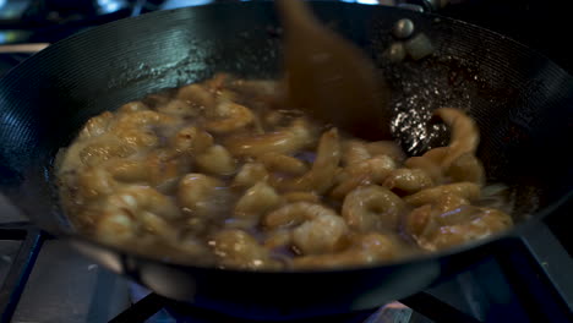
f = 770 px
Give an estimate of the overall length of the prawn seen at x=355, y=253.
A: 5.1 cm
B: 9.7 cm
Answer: A
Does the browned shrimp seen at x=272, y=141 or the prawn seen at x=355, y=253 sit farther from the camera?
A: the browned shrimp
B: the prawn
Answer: A
